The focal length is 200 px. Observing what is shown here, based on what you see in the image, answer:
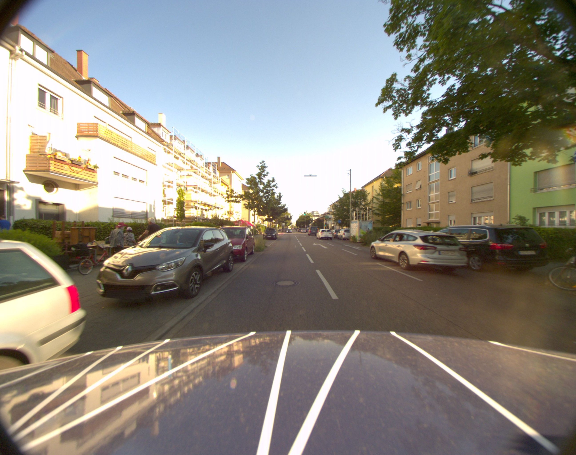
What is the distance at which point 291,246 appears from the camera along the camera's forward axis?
19214 mm

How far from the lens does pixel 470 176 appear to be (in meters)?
20.9

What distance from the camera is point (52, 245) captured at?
623cm

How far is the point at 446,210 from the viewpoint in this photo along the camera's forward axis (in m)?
24.3

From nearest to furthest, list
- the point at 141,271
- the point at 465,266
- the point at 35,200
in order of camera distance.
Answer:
the point at 141,271
the point at 465,266
the point at 35,200

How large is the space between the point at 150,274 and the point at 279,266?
5.58 m

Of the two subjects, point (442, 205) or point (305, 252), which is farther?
point (442, 205)

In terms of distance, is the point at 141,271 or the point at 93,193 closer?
the point at 141,271

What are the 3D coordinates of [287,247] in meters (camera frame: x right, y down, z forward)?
(-0.17, 1.49, 17.29)

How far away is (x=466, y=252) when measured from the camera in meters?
6.15

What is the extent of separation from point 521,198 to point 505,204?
151cm

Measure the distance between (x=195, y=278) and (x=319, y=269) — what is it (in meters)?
5.23

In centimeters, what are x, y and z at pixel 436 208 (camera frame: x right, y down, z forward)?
(1916, -270, 2630)

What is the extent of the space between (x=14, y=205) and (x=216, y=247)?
42.7ft

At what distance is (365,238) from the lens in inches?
728

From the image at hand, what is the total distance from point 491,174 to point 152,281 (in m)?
26.8

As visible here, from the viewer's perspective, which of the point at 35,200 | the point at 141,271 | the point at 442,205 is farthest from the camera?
the point at 442,205

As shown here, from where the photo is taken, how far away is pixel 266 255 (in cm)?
1205

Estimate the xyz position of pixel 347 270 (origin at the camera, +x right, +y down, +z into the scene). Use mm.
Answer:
(2361, 1637, 8195)

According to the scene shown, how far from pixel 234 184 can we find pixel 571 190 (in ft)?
150

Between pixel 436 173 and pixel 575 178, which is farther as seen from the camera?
pixel 436 173

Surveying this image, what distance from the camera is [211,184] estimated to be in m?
33.4

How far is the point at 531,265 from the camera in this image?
21.5 ft
